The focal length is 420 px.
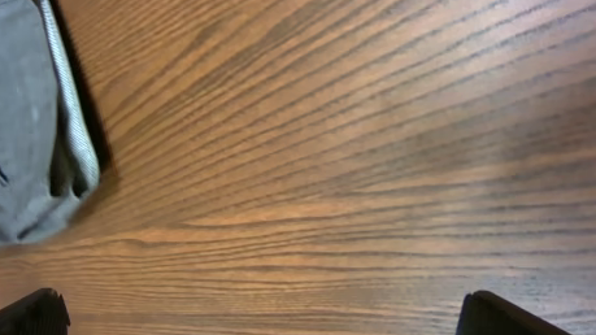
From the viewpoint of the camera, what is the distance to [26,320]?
0.08m

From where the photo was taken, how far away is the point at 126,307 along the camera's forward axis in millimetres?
364

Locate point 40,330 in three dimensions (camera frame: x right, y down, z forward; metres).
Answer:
(-0.052, 0.033, 0.081)

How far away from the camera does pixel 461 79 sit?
20.0 cm

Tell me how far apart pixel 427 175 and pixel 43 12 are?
0.996ft

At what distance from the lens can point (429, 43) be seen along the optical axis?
0.667ft

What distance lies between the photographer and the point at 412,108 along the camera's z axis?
0.21 meters

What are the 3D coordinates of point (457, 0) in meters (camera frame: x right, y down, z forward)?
(0.071, -0.075, 0.194)

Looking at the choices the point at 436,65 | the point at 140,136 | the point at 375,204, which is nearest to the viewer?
the point at 436,65

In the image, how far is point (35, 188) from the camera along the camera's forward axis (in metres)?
0.34

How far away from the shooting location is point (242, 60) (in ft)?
0.83

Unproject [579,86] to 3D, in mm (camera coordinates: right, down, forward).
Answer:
(115, -33, 181)

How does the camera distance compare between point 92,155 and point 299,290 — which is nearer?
point 299,290

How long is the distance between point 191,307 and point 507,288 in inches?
8.66

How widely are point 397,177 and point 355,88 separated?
51 mm

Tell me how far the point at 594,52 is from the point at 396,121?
0.273ft

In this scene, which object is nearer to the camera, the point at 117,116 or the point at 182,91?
the point at 182,91

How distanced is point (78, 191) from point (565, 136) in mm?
325

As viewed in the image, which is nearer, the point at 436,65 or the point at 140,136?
the point at 436,65

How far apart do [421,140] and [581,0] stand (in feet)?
0.28

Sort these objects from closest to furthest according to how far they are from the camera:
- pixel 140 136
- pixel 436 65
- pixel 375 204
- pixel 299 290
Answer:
pixel 436 65 < pixel 375 204 < pixel 299 290 < pixel 140 136

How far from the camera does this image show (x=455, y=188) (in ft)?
0.70

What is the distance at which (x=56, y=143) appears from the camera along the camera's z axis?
0.32 meters
